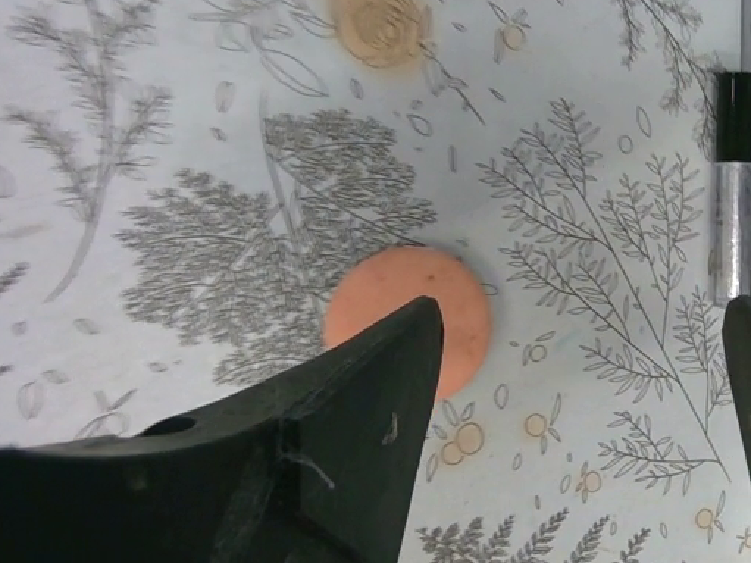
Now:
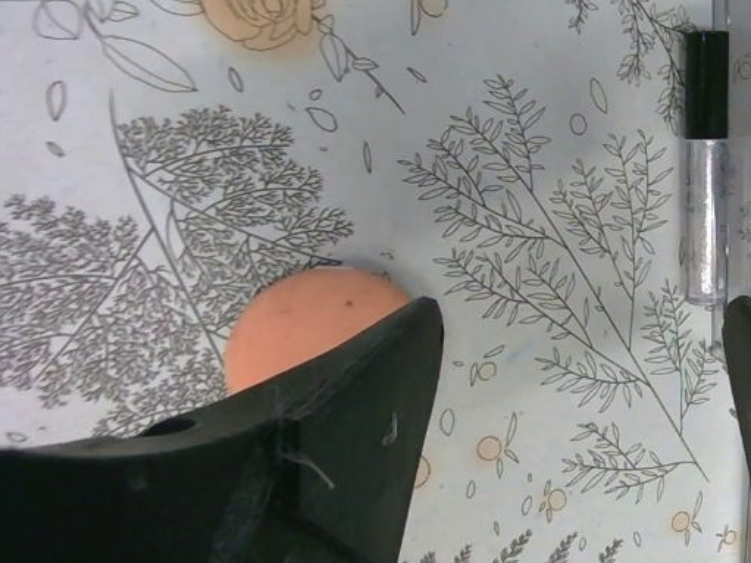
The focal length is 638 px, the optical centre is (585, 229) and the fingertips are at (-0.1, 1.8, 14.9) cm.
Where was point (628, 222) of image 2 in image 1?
[665, 232]
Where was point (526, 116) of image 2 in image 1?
[583, 135]
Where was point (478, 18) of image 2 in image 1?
[548, 52]
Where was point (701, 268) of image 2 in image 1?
[728, 275]
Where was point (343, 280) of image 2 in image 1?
[426, 258]
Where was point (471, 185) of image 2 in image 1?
[534, 189]
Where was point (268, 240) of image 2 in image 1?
[368, 221]
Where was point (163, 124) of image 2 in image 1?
[298, 120]
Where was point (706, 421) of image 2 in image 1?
[729, 422]
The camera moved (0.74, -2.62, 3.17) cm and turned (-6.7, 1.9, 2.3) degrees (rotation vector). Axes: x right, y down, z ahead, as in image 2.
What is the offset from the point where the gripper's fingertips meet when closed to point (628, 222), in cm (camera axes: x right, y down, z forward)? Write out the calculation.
Same point in image 1: (665, 232)
Lens distortion: small
Without the rotation = (665, 232) rotated by (6.7, -1.9, -2.3) degrees = (643, 154)
Disparity in y = 154 - 222 = -68 px
Pixels from centre = 154 - 229 = -75 px
Depth = (focal length · move down - pixels from centre · move ahead) / disparity = (638 · (-2.62) - (-75) · 3.17) / (-68) = (-1671.56 - (-237.75)) / (-68) = -1433.81 / (-68) = 21.1 cm
Right of the camera = (x - centre x) · depth / focal length = (628 - 585) · 21.1 / 638 = 1.4 cm
Down from the camera = (y - centre y) · depth / focal length = (222 - 229) · 21.1 / 638 = -0.2 cm
From the fingertips = (right, down, depth) - fingertips = (1.4, -0.2, 21.1) - (-0.1, 1.8, 14.9) = (1.5, -2.0, 6.2) cm
If I closed now, would that point be between the fingertips? no
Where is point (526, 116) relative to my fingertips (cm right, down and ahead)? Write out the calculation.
Same point in image 1: (583, 135)
Lens distortion: small
Without the rotation = (583, 135) rotated by (6.7, -1.9, -2.3) degrees = (556, 58)
Disparity in y = 58 - 116 = -58 px
Pixels from centre = 58 - 229 = -171 px
Depth = (focal length · move down - pixels from centre · move ahead) / disparity = (638 · (-2.62) - (-171) · 3.17) / (-58) = (-1671.56 - (-542.07)) / (-58) = -1129.49 / (-58) = 19.5 cm
Right of the camera = (x - centre x) · depth / focal length = (526 - 585) · 19.5 / 638 = -1.8 cm
Down from the camera = (y - centre y) · depth / focal length = (116 - 229) · 19.5 / 638 = -3.5 cm
From the fingertips = (right, down, depth) - fingertips = (-1.8, -3.5, 19.5) - (-0.1, 1.8, 14.9) = (-1.7, -5.3, 4.6) cm
If I closed now, would that point be between the fingertips? no
